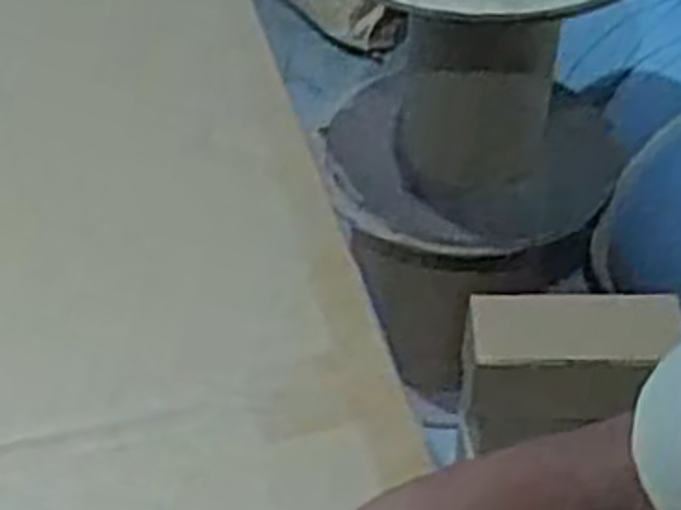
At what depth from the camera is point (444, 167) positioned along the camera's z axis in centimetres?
125.8

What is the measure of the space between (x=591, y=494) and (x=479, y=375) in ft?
2.472

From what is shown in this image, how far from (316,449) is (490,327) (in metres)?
0.658

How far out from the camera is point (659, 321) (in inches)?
46.43

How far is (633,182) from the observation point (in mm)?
1349

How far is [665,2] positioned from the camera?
1.527 m

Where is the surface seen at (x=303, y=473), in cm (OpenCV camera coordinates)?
(-1.6, 9.6, 50.8)

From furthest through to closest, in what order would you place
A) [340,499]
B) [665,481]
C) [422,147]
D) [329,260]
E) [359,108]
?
[359,108] → [422,147] → [329,260] → [340,499] → [665,481]

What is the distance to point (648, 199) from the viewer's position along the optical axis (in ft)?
4.448

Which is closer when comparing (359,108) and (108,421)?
(108,421)

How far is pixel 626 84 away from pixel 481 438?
0.494 m

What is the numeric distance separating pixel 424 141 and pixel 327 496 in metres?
0.777

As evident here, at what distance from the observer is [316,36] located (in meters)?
1.982

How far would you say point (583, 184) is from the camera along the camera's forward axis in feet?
4.367

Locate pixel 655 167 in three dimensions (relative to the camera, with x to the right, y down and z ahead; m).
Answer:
(0.353, -0.096, 1.354)

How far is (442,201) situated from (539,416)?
0.252 metres

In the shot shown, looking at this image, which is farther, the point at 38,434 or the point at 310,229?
the point at 310,229

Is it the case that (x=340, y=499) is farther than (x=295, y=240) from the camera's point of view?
No

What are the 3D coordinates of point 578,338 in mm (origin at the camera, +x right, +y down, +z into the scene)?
(231, 83, 1157)

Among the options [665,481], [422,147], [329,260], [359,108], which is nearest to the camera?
[665,481]

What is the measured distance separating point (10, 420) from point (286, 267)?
0.500 feet

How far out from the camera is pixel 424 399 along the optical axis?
4.693 ft

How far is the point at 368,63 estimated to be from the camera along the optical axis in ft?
6.525
